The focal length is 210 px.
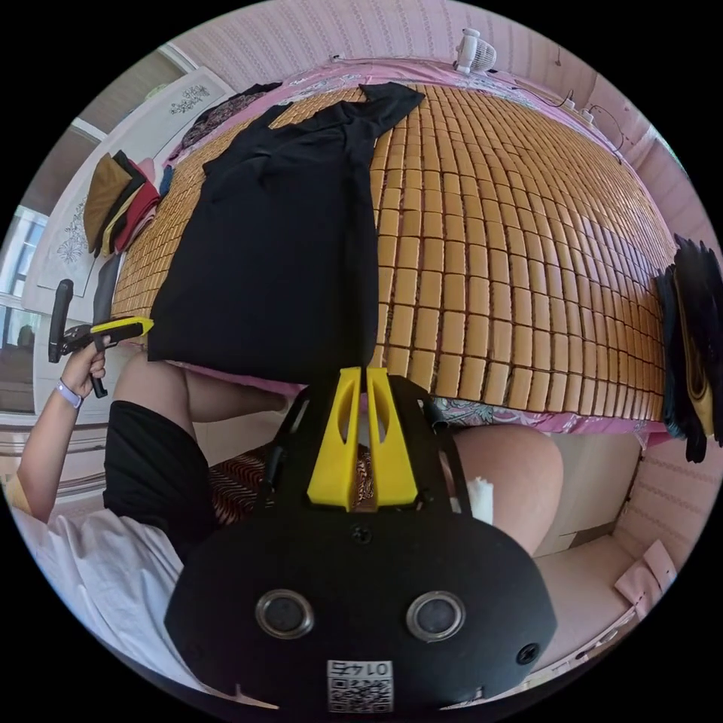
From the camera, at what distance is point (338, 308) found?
192mm

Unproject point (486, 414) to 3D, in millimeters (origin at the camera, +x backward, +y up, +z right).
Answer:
(-187, -45, 123)

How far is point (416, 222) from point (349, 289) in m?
0.099

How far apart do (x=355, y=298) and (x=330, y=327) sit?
0.035m

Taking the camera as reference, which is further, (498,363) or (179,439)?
(179,439)

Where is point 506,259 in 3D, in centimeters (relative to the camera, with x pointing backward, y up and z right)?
(-16.1, 10.6, 13.9)

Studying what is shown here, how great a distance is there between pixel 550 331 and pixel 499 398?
0.085 m

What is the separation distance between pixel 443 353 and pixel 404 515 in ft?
0.480

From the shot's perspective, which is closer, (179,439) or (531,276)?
(531,276)

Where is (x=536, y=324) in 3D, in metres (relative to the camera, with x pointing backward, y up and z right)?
(-0.153, 0.041, 0.160)

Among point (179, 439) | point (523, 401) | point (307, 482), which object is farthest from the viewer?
point (179, 439)

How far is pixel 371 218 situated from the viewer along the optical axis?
0.598 feet

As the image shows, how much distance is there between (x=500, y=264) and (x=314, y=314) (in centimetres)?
18.6

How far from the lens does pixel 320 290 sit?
0.191 m

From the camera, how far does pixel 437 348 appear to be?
17.3 centimetres

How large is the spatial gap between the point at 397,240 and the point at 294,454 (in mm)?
201

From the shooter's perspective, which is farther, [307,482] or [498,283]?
[498,283]

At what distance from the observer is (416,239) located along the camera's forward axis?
0.585 ft

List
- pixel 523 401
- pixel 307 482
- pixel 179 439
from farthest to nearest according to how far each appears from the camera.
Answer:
1. pixel 179 439
2. pixel 523 401
3. pixel 307 482

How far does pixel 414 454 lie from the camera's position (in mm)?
70

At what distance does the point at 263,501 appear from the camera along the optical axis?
0.177 feet

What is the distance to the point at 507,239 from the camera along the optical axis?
6.37 inches

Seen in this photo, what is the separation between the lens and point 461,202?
0.172 metres
